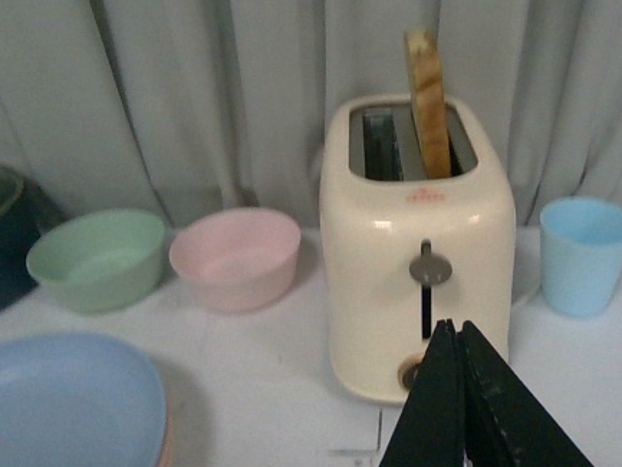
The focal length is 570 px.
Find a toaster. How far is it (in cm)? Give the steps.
Location: (418, 247)
Opposite edges: (323, 253), (512, 243)
Size in the image = √((512 − 323)² + (253 − 243)²) = 189 px
Actual size ≈ 11.9 cm
Depth = focal length × actual size / size in the image = 570 × 11.9 / 189 = 35.9 cm
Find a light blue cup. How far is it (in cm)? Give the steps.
Location: (588, 233)
Opposite edges: (587, 197), (587, 315)
Size in the image = 315 − 197 = 118 px
Actual size ≈ 10.0 cm
Depth = focal length × actual size / size in the image = 570 × 10.0 / 118 = 48.3 cm
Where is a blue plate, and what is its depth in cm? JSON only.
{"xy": [45, 426], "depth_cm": 39.1}
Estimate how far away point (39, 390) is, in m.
0.414
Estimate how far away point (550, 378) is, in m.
0.432
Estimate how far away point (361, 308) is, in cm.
35.7
